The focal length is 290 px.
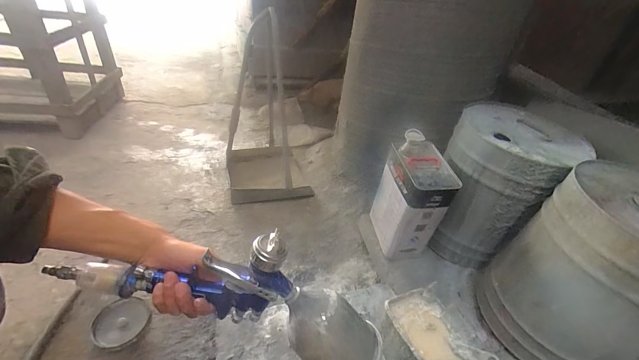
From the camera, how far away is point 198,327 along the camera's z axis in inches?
24.57

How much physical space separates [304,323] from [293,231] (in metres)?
0.54

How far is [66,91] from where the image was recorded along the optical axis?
1030 mm

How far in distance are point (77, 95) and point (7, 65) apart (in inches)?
21.99

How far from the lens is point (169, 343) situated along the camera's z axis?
595 millimetres

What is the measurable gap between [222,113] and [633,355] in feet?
5.25

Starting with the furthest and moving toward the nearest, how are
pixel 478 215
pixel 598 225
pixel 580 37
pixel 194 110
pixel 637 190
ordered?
pixel 194 110 > pixel 580 37 > pixel 478 215 > pixel 637 190 > pixel 598 225

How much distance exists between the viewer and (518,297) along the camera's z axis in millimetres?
555

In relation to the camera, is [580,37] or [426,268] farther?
[580,37]

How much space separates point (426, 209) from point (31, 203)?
0.61m

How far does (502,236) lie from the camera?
0.67 metres

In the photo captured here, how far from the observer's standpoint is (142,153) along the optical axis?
111.7cm

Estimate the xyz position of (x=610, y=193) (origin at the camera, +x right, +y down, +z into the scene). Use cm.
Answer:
(46.8, 2.2, 47.2)

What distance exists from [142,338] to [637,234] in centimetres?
84.8

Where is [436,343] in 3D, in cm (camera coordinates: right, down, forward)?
(19.3, 26.9, 48.5)

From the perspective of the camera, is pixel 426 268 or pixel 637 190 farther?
pixel 426 268

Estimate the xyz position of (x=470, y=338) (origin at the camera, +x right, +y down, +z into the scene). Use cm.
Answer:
(24.5, 25.7, 47.6)

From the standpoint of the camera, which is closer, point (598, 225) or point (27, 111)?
point (598, 225)

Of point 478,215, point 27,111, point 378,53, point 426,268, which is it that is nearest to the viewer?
point 478,215

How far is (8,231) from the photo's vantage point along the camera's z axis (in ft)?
0.94

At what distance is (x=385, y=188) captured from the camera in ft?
2.45

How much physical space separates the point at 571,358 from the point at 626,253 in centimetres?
23.0

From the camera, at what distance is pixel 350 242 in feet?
2.86
